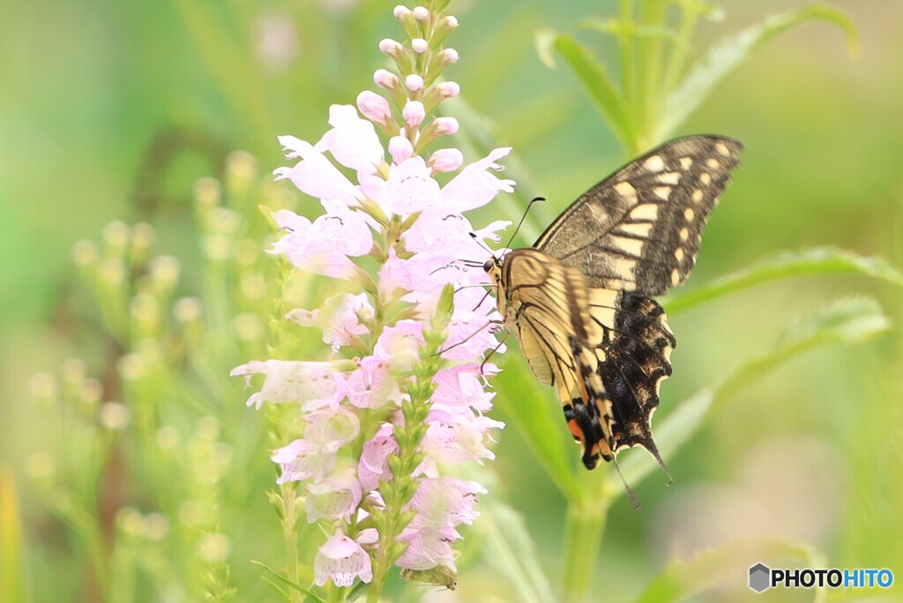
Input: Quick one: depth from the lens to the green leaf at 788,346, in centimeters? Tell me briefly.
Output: Looks like 31.7 cm.
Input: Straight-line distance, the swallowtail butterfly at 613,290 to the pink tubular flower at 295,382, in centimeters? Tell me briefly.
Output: It comes to 9.4 cm.
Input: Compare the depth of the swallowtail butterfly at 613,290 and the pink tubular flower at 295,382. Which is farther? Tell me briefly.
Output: It's the swallowtail butterfly.
